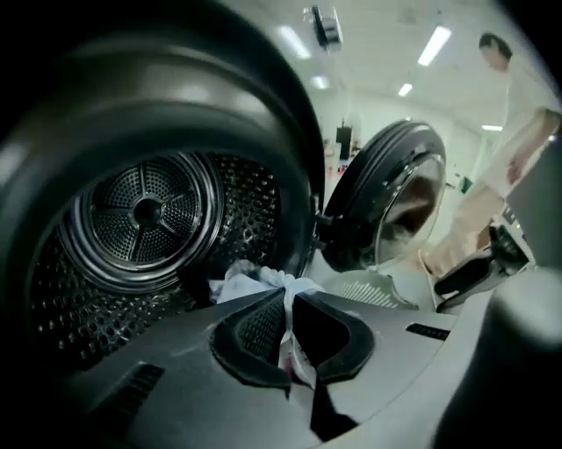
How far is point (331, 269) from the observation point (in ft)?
1.159

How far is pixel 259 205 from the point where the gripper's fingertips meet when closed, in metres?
0.344

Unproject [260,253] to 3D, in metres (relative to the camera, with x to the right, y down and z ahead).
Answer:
(-0.074, 0.093, 0.415)

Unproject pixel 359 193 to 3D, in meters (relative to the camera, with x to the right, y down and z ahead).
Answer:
(0.122, -0.050, 0.194)

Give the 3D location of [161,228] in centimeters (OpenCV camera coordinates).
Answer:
(-44.4, 1.6, 38.1)

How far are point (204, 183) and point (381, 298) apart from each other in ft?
2.510

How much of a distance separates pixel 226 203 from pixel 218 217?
0.079 metres

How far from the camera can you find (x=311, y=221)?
237mm

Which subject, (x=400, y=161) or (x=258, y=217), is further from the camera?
(x=258, y=217)

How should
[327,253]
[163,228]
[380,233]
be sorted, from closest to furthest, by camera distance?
[380,233]
[327,253]
[163,228]

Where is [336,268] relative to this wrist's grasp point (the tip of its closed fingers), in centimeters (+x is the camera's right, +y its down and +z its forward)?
(13.9, 7.1, 23.4)

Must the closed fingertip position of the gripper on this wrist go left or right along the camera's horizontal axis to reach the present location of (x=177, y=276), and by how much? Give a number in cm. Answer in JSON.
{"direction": "left", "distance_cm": 43.5}

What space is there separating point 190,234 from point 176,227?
0.066 metres

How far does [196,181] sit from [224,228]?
8.56 inches

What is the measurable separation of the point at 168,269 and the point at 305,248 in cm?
53.0

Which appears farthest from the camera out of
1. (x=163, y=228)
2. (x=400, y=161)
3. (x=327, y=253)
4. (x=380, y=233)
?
(x=163, y=228)

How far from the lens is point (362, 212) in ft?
0.684

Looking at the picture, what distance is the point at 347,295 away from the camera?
17.43 inches

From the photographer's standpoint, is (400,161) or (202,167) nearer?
(400,161)

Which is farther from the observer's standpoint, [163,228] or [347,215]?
[163,228]

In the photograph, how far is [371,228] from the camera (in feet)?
0.716

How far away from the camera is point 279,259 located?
32.4cm

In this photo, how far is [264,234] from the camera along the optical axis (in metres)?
0.416

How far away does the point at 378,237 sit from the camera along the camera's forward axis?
0.223 metres

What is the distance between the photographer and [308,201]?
202 mm

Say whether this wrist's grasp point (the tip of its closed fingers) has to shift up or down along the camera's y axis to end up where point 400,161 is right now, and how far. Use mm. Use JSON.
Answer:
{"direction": "up", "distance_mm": 155}

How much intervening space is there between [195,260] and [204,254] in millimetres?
43
